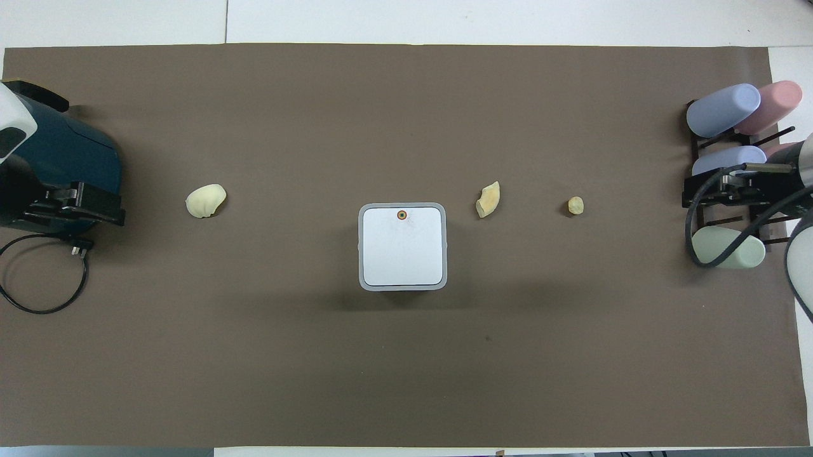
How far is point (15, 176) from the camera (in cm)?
39.5
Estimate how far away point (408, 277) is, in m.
0.730
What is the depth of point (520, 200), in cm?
86.5
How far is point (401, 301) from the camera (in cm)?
84.2
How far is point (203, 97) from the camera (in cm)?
88.6
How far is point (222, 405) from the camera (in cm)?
81.4
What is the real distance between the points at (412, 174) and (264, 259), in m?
0.336
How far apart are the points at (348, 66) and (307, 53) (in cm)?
8.9
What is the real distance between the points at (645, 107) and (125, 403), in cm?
116.2
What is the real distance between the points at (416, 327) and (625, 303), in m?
0.408
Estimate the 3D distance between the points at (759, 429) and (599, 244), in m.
0.448
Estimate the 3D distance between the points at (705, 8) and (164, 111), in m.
1.141
